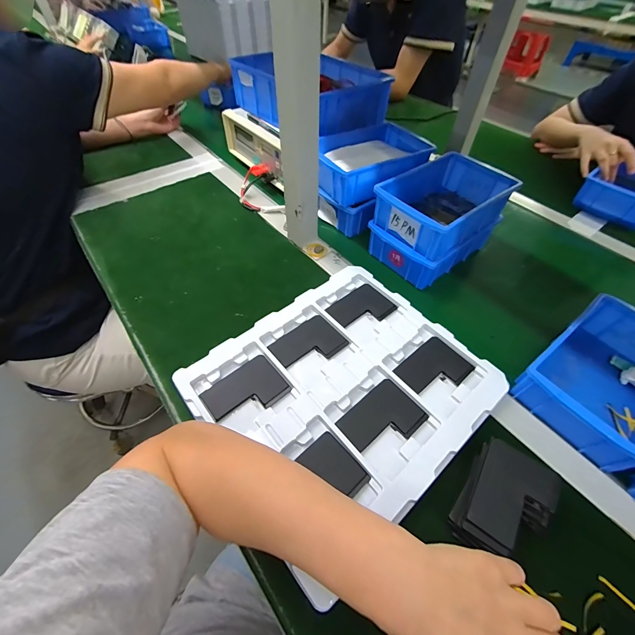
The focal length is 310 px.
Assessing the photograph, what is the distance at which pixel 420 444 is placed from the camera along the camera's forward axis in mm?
336

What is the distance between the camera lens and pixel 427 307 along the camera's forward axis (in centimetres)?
66.7

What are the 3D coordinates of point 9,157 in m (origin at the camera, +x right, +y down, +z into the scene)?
(-0.519, -0.270, 0.516)

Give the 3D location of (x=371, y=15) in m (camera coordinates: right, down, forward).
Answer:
(0.181, -1.011, 1.027)

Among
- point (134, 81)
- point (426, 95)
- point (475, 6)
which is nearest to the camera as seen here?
point (134, 81)

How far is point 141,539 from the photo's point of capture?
7.55 inches

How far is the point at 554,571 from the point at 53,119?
89.8cm

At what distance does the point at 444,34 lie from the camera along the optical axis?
36.09 inches

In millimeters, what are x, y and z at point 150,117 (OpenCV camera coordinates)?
(-420, -503, 770)

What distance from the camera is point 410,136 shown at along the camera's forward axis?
0.618 m

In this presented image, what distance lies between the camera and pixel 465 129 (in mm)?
670

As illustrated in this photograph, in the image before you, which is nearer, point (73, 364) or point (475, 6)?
point (73, 364)

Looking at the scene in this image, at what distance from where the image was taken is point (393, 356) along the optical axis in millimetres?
404

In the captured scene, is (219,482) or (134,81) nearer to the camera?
(219,482)

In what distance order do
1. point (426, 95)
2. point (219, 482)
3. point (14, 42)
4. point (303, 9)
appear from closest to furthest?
point (219, 482) < point (303, 9) < point (14, 42) < point (426, 95)

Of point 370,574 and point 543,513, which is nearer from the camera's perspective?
point 370,574

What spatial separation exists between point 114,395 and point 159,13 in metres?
2.000

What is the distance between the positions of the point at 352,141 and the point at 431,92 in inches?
27.68

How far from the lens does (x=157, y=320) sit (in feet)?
1.491

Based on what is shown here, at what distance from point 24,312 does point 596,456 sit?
0.927 m

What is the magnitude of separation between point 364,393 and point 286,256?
0.288 metres

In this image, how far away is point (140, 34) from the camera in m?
1.323

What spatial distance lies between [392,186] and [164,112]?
705 mm
